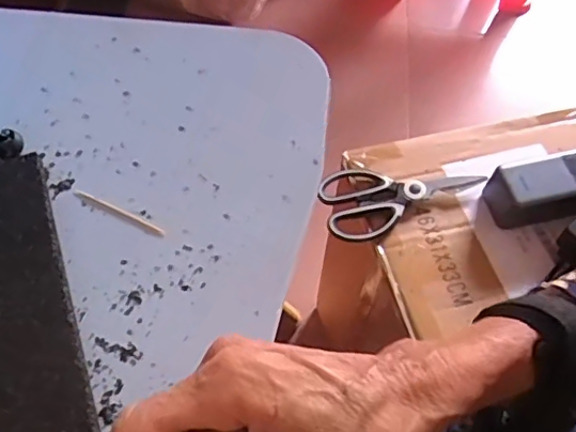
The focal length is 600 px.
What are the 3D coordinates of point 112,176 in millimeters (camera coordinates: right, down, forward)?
(-106, -24, 360)

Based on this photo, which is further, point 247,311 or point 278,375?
point 247,311

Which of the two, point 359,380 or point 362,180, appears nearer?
point 359,380

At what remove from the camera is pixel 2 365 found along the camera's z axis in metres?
0.295

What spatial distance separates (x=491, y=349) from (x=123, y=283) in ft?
0.630

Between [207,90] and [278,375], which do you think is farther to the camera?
[207,90]

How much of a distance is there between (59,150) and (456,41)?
1494 mm

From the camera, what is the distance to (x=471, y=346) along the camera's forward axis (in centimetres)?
24.8

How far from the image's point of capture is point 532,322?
25.9 cm

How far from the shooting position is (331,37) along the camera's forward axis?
1635 mm

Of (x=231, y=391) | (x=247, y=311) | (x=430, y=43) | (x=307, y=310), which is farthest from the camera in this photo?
(x=430, y=43)

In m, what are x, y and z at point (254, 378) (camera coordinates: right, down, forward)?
(-0.012, 0.059, 0.216)

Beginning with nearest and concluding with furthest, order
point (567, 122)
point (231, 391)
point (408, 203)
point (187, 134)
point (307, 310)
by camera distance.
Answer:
point (231, 391) → point (187, 134) → point (408, 203) → point (567, 122) → point (307, 310)

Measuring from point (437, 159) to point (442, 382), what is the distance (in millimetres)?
482

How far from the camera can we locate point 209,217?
34.9 centimetres

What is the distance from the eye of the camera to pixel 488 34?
5.497 feet

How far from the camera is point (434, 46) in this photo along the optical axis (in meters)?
1.655

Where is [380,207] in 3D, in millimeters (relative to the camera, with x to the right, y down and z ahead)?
(99, -9, 636)

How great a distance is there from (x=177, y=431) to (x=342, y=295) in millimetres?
845

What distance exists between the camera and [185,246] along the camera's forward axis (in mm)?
338

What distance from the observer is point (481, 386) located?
239 mm

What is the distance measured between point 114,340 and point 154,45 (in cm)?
20.9

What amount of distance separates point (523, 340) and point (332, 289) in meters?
0.797
